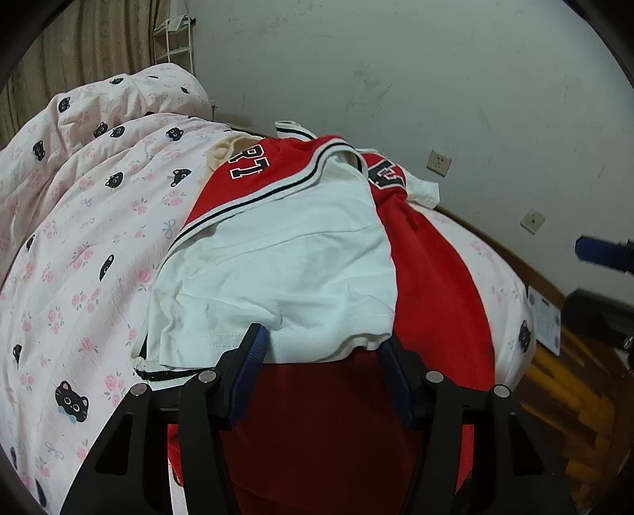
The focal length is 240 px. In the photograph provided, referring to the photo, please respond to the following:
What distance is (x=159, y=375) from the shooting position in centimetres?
10.0

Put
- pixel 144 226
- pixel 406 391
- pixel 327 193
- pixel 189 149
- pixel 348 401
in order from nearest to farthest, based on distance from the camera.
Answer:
pixel 406 391 < pixel 348 401 < pixel 327 193 < pixel 144 226 < pixel 189 149

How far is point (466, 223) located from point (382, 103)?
60.4cm

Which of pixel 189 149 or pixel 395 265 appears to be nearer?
pixel 395 265

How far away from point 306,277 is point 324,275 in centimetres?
1.0

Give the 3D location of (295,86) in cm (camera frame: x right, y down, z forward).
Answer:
(-10.7, -88.2, 93.9)

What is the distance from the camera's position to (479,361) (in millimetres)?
122

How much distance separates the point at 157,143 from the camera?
300 mm

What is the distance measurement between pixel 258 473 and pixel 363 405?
0.207 feet

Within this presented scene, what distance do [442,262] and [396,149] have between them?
924 millimetres

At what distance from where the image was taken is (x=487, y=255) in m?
0.19

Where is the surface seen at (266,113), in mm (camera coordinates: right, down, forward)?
(-294, -879, 1169)

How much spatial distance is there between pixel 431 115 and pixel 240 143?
2.609ft

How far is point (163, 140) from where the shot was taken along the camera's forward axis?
12.04 inches

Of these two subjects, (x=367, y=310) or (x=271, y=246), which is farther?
(x=271, y=246)

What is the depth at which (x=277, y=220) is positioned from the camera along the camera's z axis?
0.501 ft

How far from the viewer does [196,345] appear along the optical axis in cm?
10.6

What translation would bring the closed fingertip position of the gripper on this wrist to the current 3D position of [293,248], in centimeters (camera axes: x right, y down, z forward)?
(-1.3, -4.5, 0.4)

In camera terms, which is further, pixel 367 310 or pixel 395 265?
pixel 395 265

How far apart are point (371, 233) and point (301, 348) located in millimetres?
75

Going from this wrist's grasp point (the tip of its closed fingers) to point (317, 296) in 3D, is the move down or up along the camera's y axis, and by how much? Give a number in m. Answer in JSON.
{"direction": "up", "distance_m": 0.020}

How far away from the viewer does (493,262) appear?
186 millimetres

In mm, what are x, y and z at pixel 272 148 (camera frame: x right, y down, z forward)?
(-46, -121, 222)

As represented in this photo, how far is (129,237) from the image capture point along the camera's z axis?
180 millimetres

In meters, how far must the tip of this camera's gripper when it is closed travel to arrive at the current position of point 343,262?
0.04

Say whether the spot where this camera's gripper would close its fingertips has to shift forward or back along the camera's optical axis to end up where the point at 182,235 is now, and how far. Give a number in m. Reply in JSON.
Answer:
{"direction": "forward", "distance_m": 0.029}

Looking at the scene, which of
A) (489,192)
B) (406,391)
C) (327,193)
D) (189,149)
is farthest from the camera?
(489,192)
